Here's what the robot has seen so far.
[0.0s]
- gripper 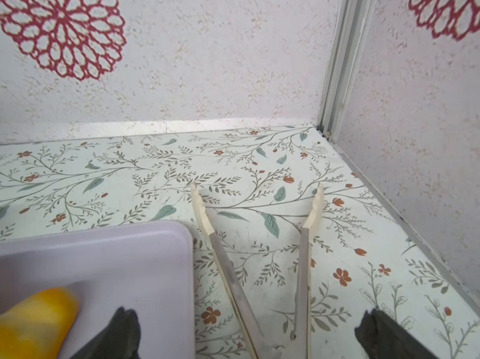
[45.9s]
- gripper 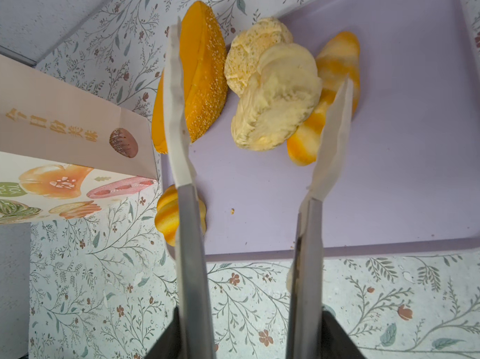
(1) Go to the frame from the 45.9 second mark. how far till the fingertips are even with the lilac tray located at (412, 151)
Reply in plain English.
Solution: About 15.1 centimetres.
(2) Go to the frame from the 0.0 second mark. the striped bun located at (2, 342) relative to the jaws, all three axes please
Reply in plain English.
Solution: I'd say 15.5 centimetres to the left, 5.5 centimetres down and 2.9 centimetres forward.
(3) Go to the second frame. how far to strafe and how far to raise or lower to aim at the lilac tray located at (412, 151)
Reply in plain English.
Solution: Jog 15.2 centimetres to the right and 2.0 centimetres up.
